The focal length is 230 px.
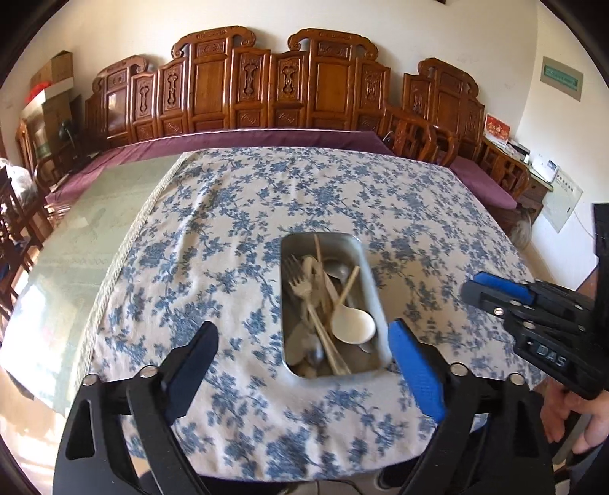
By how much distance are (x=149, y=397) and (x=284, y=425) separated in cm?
21.4

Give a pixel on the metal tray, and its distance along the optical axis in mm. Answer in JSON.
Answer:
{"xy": [367, 267], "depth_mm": 314}

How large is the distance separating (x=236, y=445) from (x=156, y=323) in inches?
7.84

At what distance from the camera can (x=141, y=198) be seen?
1.568ft

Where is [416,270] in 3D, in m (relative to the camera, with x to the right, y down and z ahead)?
(0.202, 0.020, 0.386)

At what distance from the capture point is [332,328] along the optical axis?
0.286 m

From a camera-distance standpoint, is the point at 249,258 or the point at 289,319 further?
the point at 249,258

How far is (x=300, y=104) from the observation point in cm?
111.8

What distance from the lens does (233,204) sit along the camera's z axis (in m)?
0.471

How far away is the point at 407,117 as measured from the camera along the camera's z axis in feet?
2.915

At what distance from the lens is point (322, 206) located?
1.583 feet

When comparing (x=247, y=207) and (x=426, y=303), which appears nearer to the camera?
(x=426, y=303)

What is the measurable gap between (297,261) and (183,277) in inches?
7.31

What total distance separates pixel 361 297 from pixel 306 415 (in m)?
0.185

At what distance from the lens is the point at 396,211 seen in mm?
501

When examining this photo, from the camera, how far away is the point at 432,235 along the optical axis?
0.458 m

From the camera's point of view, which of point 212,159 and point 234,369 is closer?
point 234,369

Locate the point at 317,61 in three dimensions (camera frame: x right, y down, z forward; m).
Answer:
(0.076, -1.107, 0.968)
